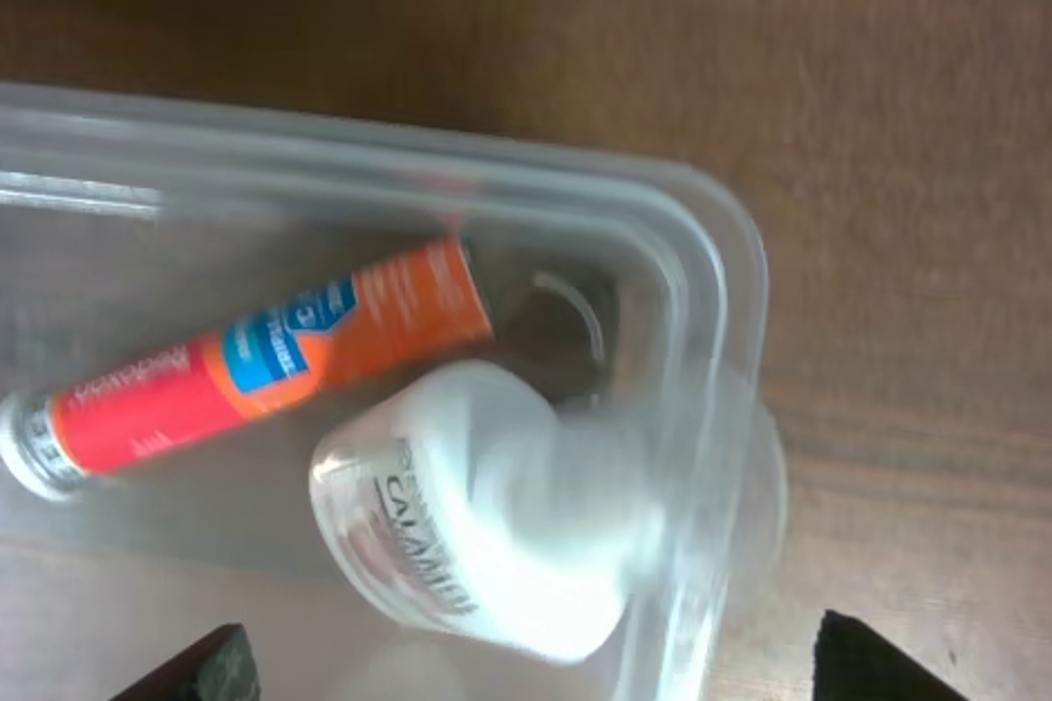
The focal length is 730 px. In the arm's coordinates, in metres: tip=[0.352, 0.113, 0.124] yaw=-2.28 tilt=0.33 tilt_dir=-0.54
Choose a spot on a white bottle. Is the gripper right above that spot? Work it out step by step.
White bottle: pixel (491, 511)
Going straight down, the gripper lands at: (524, 522)
Gap right in the picture ~ -0.008 m
Gap up in the picture ~ 0.002 m
Picture right, in the arm's axes = (cos(yaw), sin(yaw)) = (cos(-2.28), sin(-2.28)) = (-0.651, -0.759)
Picture up, in the arm's axes = (-sin(yaw), cos(yaw)) = (0.759, -0.651)
Move = gap right * picture right + gap up * picture up = -0.008 * (-0.651, -0.759) + 0.002 * (0.759, -0.651) = (0.007, 0.005) m
Goal = tip + move = (0.352, 0.113) + (0.007, 0.005) = (0.359, 0.118) m
Length of the move = sqrt(0.007**2 + 0.005**2) = 0.009 m
Lined up (within 0.02 m)? 0.009 < 0.02, so yes
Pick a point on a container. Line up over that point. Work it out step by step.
Container: pixel (43, 227)
Going straight down, the gripper lands at: (524, 522)
Gap right in the picture ~ -0.157 m
Gap up in the picture ~ 0.075 m
Picture right, in the arm's axes = (cos(yaw), sin(yaw)) = (cos(-2.28), sin(-2.28)) = (-0.651, -0.759)
Picture up, in the arm's axes = (-sin(yaw), cos(yaw)) = (0.759, -0.651)
Move = gap right * picture right + gap up * picture up = -0.157 * (-0.651, -0.759) + 0.075 * (0.759, -0.651) = (0.159, 0.070) m
Goal = tip + move = (0.352, 0.113) + (0.159, 0.070) = (0.511, 0.183) m
Length of the move = sqrt(0.159**2 + 0.070**2) = 0.174 m
Lined up before moving (within 0.02 m)? 0.174 >= 0.02, so no
